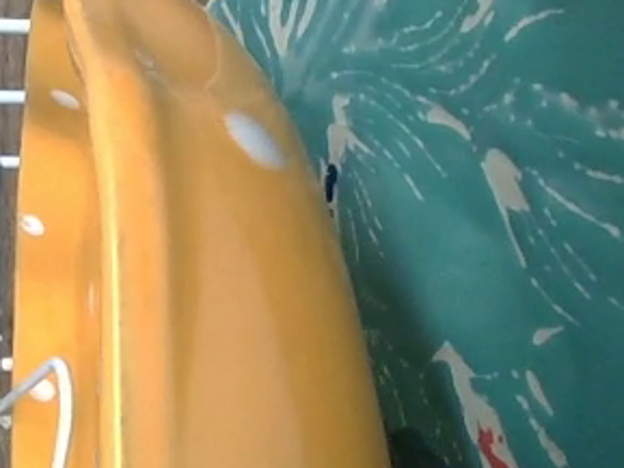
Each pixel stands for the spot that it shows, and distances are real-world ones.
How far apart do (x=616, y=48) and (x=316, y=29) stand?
0.065 meters

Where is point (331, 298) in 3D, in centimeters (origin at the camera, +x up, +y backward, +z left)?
(-0.6, -8.5, -0.2)

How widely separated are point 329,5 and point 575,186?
0.058 m

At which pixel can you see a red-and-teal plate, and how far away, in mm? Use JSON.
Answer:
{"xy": [597, 242], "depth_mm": 98}

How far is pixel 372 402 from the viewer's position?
0.278ft

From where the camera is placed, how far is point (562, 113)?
9.9 cm

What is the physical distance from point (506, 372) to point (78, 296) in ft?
0.366

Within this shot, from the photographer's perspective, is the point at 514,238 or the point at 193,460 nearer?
the point at 193,460

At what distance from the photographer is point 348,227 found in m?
0.146

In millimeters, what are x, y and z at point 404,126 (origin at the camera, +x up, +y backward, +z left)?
(17, -130, -14)

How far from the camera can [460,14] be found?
0.363 feet

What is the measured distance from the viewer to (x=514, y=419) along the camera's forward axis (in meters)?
0.115

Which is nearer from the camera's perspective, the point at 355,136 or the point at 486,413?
the point at 486,413

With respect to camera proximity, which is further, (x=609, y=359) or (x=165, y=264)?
(x=609, y=359)

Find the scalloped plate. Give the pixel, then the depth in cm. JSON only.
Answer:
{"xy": [232, 372], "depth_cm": 7.2}

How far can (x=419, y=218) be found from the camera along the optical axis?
12.9cm

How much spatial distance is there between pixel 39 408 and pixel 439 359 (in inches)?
4.52

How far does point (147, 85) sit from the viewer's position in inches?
3.13

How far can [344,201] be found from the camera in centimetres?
14.7
